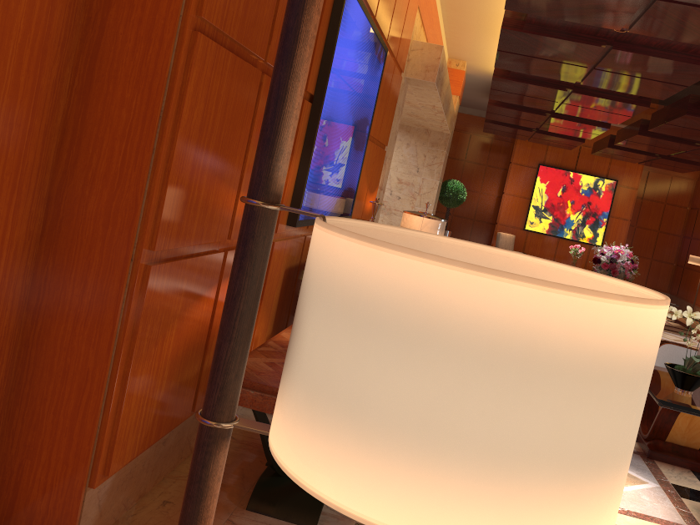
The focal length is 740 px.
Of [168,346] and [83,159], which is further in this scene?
[168,346]

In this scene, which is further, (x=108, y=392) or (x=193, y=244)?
(x=193, y=244)

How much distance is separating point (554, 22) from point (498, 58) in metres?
1.82

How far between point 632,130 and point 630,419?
45.6 ft

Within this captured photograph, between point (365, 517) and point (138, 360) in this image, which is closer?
point (365, 517)

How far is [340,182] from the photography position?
17.6 ft

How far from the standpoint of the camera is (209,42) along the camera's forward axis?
2.54 meters

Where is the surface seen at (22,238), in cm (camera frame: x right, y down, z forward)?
(-105, -8, 240)

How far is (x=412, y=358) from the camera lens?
0.50 meters

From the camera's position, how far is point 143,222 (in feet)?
8.09

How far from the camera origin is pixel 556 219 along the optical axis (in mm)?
18648

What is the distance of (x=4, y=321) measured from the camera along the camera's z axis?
2.42 meters

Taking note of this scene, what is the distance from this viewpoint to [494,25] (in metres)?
10.9

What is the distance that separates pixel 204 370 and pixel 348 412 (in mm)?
2962

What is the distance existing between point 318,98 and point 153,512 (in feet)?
7.61

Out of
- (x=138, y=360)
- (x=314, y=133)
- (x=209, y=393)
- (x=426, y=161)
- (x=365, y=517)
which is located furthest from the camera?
(x=426, y=161)

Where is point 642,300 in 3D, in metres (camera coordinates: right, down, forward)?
(0.20, 0.03, 0.51)

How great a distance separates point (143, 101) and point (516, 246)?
56.6 feet

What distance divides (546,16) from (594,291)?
6.66 m

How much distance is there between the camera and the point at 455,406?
1.62 feet

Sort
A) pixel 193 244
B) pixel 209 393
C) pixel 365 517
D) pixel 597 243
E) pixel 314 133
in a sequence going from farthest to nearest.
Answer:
1. pixel 597 243
2. pixel 314 133
3. pixel 193 244
4. pixel 209 393
5. pixel 365 517

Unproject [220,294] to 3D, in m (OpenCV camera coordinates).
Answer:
(-0.58, 0.14, 3.35)

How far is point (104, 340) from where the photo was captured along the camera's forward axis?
97.9 inches
